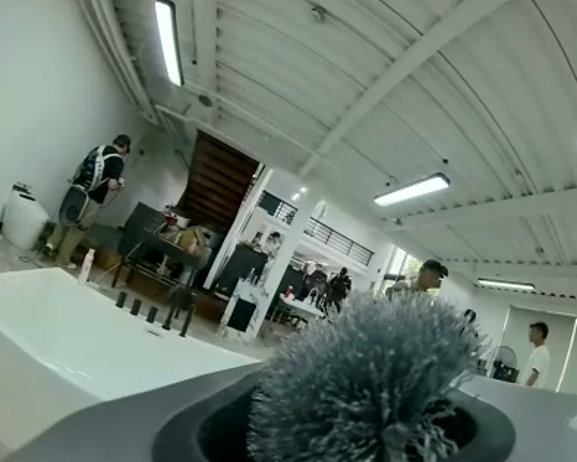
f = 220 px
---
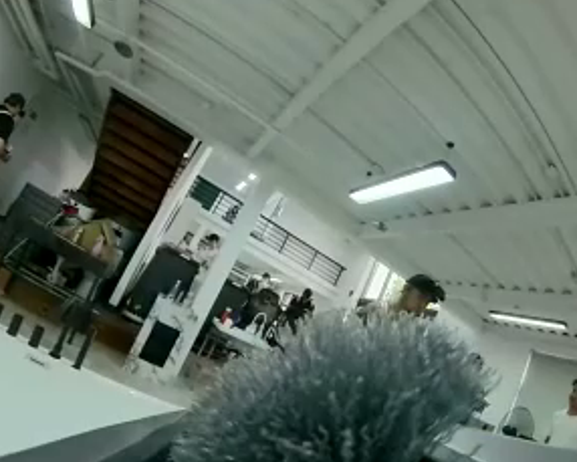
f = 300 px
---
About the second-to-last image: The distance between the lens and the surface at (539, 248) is 202 centimetres.
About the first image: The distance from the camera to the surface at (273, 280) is 357 centimetres.
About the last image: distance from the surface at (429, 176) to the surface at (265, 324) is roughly 284 centimetres
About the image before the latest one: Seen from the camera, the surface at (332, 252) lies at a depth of 495 centimetres.
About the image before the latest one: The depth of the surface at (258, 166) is 453 centimetres.
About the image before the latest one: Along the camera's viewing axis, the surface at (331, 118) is 247 centimetres out.
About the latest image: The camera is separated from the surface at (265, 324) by 403 centimetres.
